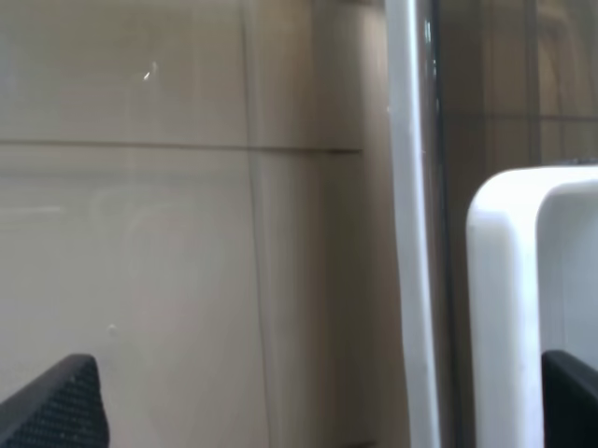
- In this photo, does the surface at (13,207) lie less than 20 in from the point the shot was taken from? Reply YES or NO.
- YES.
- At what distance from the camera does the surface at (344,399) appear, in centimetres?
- 27.0 cm.
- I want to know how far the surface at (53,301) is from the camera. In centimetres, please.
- 20.7 cm.
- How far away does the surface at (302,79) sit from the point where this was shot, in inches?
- 10.1 in.
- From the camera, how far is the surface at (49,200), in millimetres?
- 205 mm.
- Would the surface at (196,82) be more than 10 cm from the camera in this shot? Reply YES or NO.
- YES.
